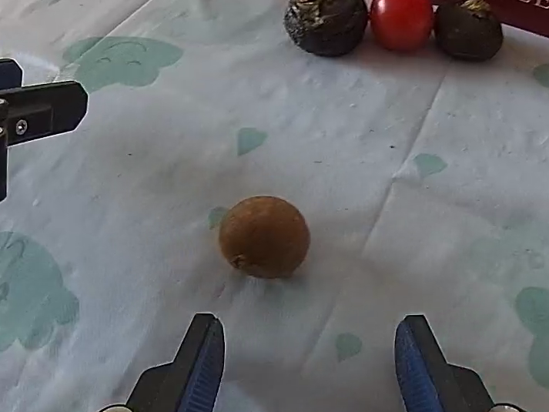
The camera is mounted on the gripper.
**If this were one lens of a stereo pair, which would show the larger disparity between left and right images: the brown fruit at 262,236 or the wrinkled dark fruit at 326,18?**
the brown fruit

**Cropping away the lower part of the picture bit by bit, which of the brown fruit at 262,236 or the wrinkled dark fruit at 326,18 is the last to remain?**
the wrinkled dark fruit

